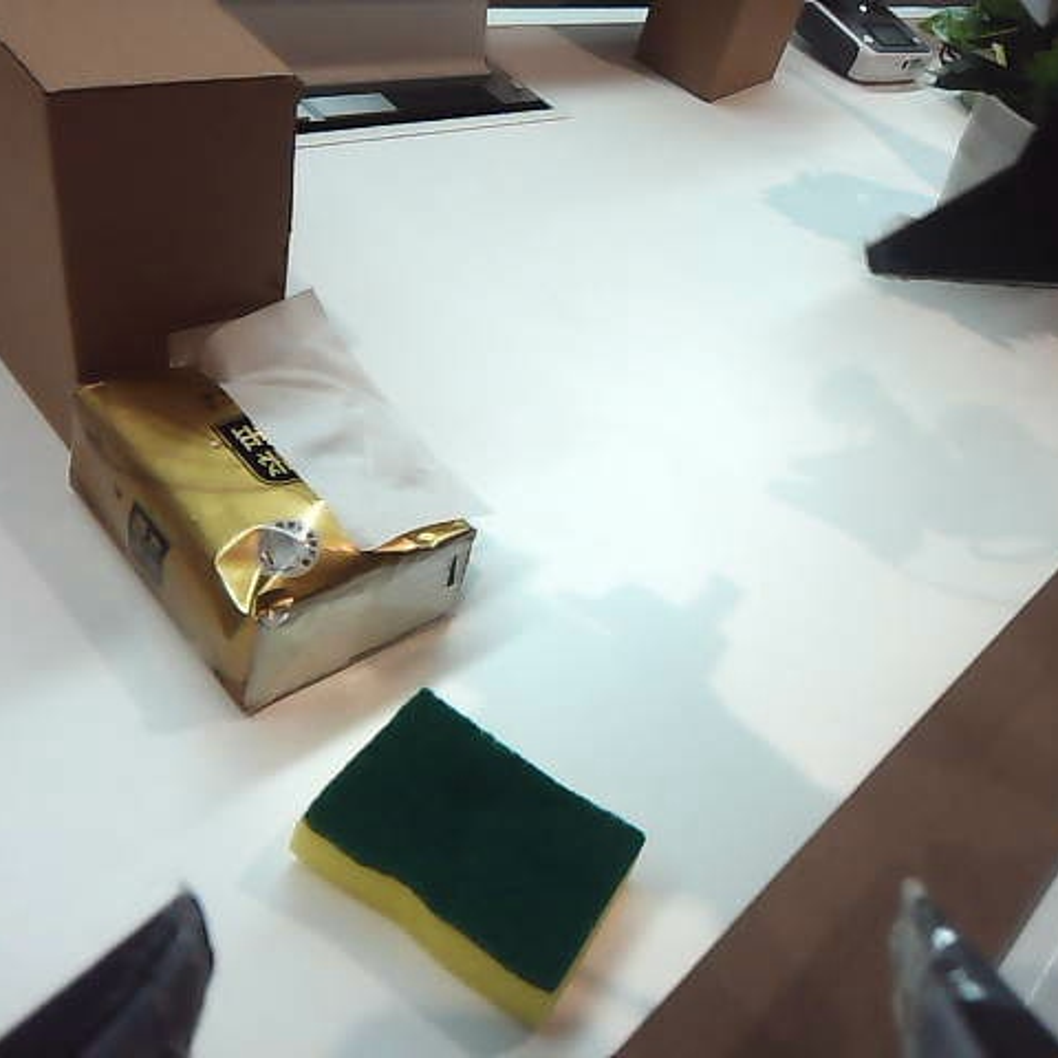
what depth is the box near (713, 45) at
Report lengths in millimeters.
976 mm
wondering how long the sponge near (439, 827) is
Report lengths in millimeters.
100 mm
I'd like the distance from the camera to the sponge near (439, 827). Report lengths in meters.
0.344 m
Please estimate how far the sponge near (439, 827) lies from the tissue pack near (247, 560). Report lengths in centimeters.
11.7 cm
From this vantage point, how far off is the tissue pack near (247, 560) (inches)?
14.2 in
